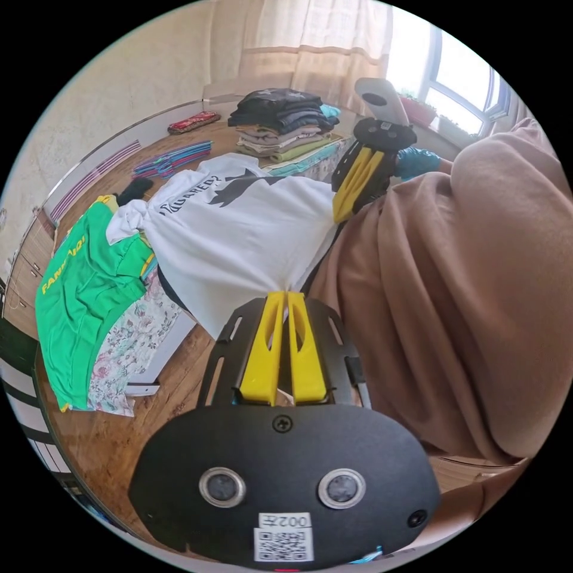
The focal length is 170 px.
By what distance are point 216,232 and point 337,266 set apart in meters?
0.31

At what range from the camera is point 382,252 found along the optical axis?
178mm

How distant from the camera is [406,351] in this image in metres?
0.14

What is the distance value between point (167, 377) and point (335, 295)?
1.22 metres

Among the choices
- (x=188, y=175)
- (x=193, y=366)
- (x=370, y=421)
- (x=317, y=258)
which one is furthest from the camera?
(x=193, y=366)

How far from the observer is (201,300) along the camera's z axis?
1.031 feet

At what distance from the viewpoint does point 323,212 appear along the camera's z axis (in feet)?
1.16

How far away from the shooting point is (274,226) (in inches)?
13.93

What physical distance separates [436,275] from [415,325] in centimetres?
5.2

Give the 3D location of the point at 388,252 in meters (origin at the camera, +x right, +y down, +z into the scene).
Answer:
(0.112, -0.043, 0.170)

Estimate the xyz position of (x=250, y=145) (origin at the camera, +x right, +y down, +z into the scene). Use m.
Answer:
(-0.232, -0.846, 0.754)

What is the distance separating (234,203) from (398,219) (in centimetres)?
44.2

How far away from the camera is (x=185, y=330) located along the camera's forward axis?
0.88 meters

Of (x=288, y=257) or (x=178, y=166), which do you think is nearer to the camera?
(x=288, y=257)

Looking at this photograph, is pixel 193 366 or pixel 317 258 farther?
pixel 193 366

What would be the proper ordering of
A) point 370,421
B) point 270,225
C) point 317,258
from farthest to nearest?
point 270,225, point 317,258, point 370,421

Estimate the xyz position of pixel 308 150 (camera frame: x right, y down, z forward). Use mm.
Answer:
(124, -952, 905)

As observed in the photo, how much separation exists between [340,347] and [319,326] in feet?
0.06

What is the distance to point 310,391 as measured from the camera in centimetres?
6.1

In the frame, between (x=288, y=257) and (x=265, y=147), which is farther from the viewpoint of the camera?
(x=265, y=147)

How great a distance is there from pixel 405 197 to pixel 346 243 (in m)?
0.12

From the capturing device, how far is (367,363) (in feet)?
0.56

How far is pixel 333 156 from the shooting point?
122.1 centimetres
